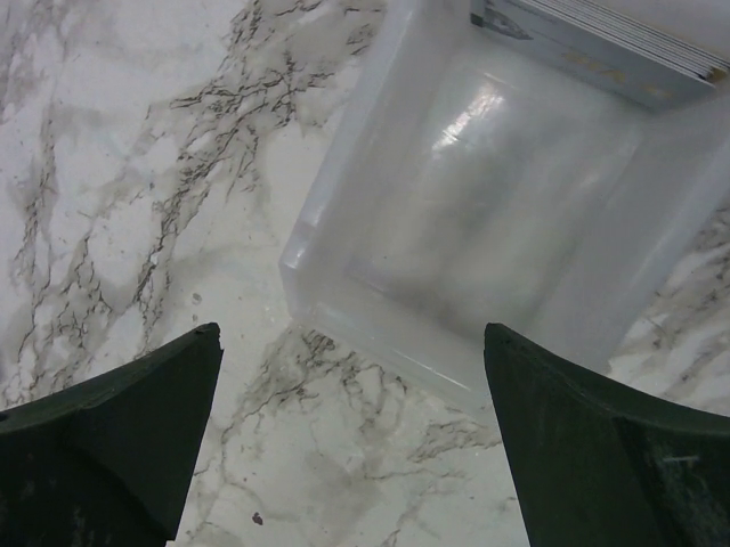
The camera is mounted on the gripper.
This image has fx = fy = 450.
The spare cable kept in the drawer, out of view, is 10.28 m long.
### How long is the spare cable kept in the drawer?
10.28 m

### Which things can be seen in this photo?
A translucent bin, a stack of thin flat items, a marbled surface and two gripper fingers

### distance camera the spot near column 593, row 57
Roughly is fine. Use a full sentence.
Looking through the camera, the spot near column 593, row 57 is about 7 inches away.

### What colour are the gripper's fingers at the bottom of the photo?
Black

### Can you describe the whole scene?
A translucent plastic bin sits on a white surface with grey marble-like veins. A stack of thin, flat items stands at the far end of the bin, and the rest of it looks empty. Two dark gripper fingers reach in from the bottom of the view.

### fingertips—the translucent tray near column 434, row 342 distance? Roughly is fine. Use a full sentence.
Measured from the fingertips, the translucent tray near column 434, row 342 is 4 inches away.

